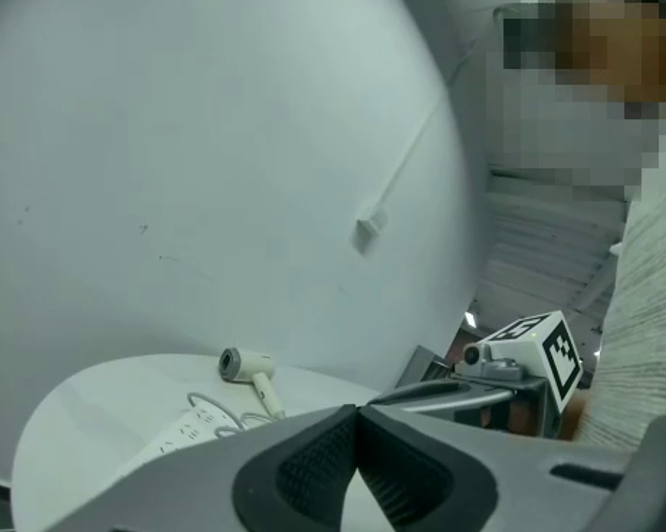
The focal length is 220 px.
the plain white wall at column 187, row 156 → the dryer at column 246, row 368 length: 17.8 in.
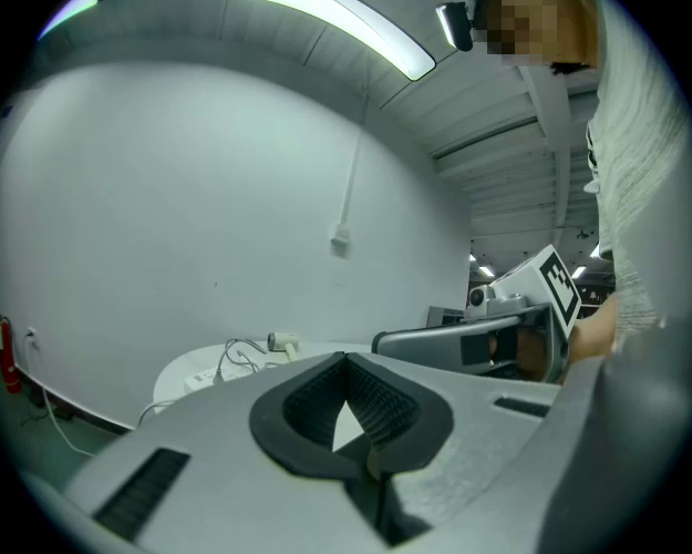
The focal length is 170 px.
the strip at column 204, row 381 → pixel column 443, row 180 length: 89.7 in.
